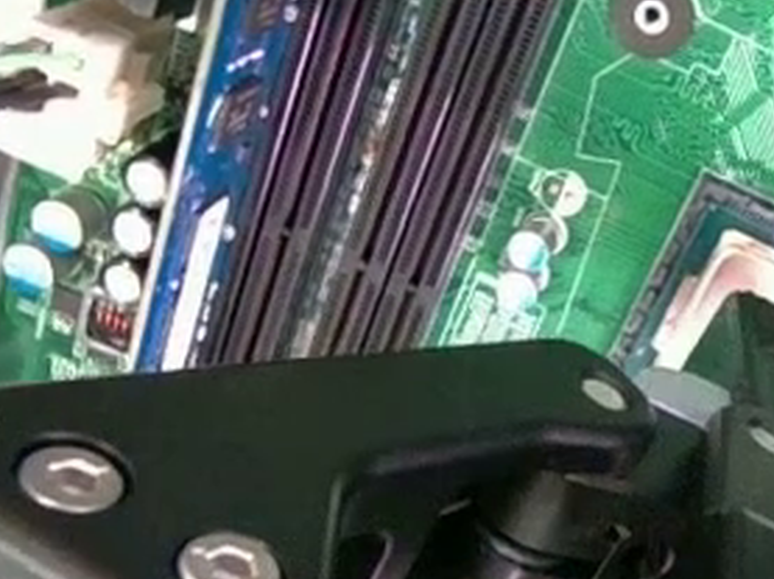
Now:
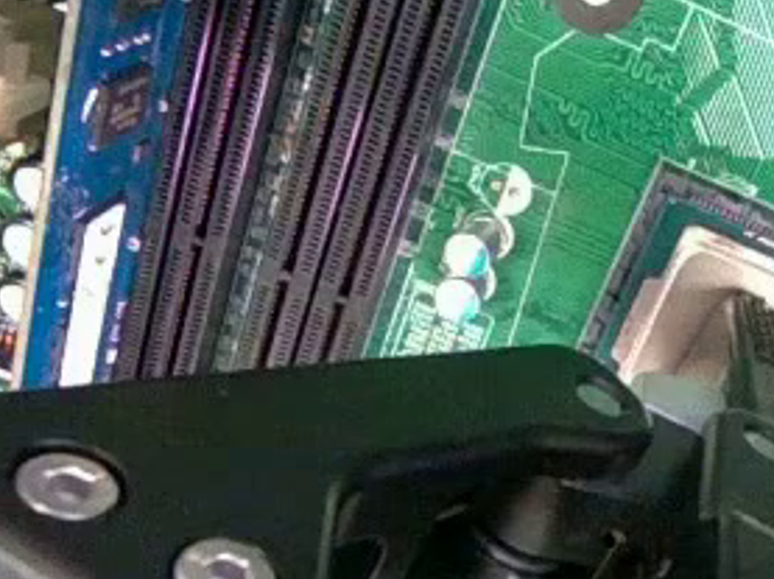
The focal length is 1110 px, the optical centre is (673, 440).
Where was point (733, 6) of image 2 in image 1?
[772, 38]
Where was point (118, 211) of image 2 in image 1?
[223, 204]
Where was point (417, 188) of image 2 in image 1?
[484, 190]
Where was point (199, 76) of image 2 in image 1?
[297, 86]
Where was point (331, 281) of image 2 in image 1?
[403, 271]
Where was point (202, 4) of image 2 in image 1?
[304, 23]
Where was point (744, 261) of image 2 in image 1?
out of view
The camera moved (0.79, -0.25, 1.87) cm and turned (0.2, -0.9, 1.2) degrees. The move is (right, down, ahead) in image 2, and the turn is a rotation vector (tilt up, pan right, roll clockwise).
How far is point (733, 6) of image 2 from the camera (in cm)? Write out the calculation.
Same point in image 1: (772, 38)
Lens distortion: small
With the camera's turn undone = (772, 38) rotated by (-0.2, 0.9, -1.2) degrees = (781, 40)
Parallax in x = 781 - 733 = 48 px
Pixels from centre = 781 - 673 = 108 px
Depth = (focal length * move right - pixels from centre * move ahead) / parallax = (1110 * 0.79 - 108 * 1.87) / 48 = (876.9 - 201.96) / 48 = 674.94 / 48 = 14.1 cm
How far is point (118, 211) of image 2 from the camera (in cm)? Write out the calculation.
Same point in image 1: (223, 204)
Lens distortion: small
With the camera's turn undone = (223, 204) rotated by (-0.2, 0.9, -1.2) degrees = (239, 219)
Parallax in x = 239 - 118 = 121 px
Pixels from centre = 239 - 673 = -434 px
Depth = (focal length * move right - pixels from centre * move ahead) / parallax = (1110 * 0.79 - (-434) * 1.87) / 121 = (876.9 - (-811.58)) / 121 = 1688.48 / 121 = 14.0 cm
